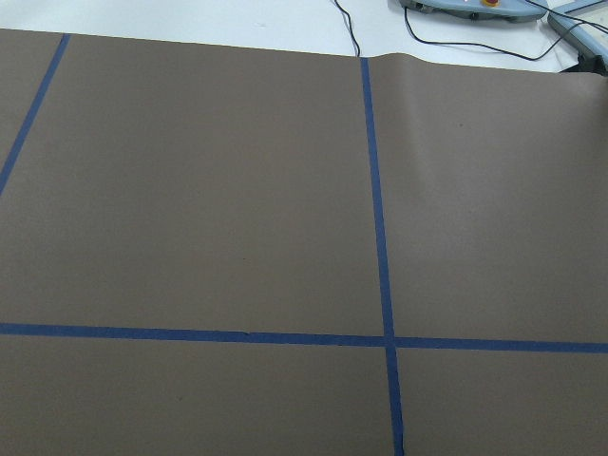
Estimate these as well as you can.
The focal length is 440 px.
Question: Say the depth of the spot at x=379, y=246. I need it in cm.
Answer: Close to 46.5 cm.

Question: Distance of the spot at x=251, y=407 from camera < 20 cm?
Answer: no

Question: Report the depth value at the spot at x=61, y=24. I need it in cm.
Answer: The depth is 74.4 cm.

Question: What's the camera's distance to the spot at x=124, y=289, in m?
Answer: Looks like 0.416 m.

